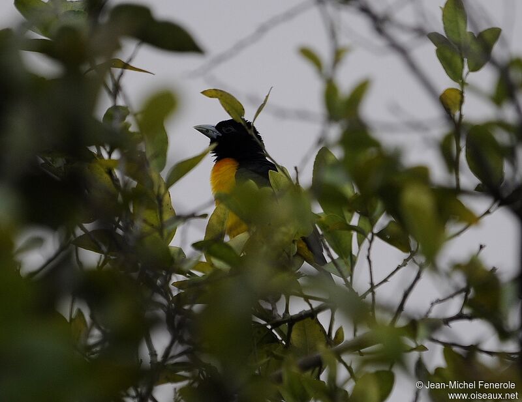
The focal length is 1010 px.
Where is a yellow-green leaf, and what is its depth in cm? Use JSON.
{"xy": [422, 217], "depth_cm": 49.2}
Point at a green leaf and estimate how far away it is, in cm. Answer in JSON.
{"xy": [151, 28], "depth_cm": 48.2}
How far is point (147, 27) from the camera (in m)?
0.481
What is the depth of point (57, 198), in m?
0.467
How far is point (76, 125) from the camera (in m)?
0.462
